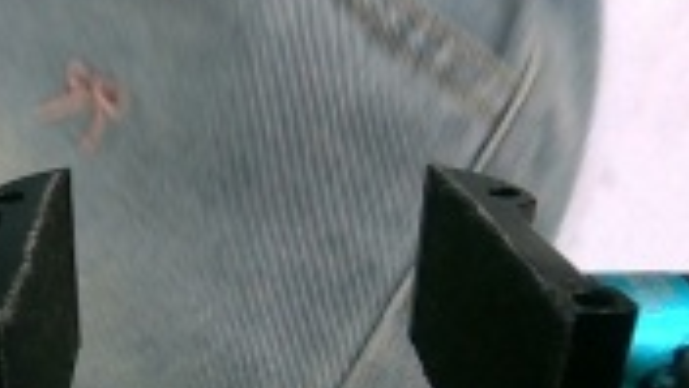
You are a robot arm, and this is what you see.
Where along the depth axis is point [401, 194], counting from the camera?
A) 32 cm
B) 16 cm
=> B) 16 cm
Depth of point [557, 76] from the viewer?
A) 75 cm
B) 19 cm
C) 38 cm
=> B) 19 cm
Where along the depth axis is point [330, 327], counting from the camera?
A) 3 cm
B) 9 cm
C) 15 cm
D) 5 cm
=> C) 15 cm
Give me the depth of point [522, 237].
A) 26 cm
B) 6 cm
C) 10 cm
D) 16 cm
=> C) 10 cm
